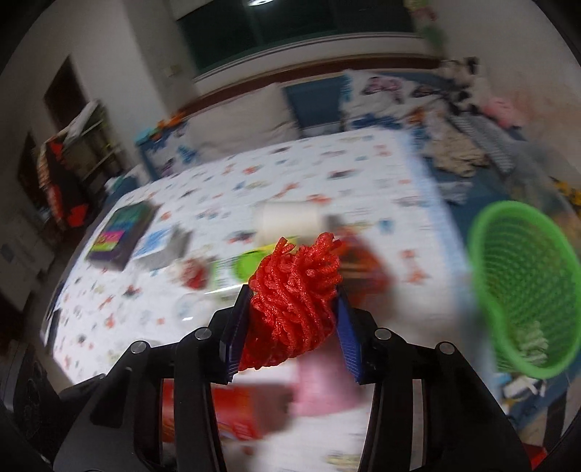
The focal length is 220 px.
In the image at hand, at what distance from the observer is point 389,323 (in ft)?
0.67

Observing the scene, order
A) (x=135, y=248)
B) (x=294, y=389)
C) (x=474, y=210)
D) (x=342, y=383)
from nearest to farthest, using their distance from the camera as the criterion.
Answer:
(x=342, y=383), (x=294, y=389), (x=135, y=248), (x=474, y=210)

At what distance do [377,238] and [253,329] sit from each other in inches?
8.99

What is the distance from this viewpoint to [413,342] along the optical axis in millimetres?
182

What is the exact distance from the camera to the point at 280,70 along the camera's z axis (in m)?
1.32

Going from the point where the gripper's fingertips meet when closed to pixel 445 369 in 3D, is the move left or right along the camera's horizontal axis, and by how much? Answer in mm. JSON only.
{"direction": "right", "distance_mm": 50}

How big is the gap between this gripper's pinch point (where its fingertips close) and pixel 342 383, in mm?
103

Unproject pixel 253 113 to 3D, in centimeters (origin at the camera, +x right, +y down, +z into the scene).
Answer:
(-20.6, -63.7, 104.6)

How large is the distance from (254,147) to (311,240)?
0.99m

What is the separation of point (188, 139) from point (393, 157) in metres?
1.24

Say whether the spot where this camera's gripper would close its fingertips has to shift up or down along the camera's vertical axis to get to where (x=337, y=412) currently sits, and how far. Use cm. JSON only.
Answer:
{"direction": "down", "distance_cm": 13.0}

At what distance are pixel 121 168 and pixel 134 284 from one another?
6.697ft

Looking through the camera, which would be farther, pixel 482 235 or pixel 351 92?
pixel 351 92

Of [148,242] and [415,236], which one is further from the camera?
[148,242]

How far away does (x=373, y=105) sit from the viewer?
93.4 centimetres

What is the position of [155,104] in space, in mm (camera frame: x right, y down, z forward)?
(-1031, -980, 1241)

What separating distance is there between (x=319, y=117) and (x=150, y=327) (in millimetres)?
1220

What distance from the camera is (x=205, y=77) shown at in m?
1.58

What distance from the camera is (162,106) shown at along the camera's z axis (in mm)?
1260

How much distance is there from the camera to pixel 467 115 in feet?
2.48

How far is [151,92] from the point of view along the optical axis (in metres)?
1.17

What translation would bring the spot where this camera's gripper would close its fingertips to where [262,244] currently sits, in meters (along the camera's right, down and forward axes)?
(-0.038, -0.023, 0.147)

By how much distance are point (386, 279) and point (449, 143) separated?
0.93m

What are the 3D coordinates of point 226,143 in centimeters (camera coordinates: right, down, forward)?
(-36.4, -49.7, 112.8)

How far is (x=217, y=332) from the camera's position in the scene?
78 mm

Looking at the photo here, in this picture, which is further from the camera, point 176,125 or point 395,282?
point 176,125

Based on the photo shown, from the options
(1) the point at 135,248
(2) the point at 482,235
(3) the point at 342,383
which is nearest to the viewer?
(3) the point at 342,383
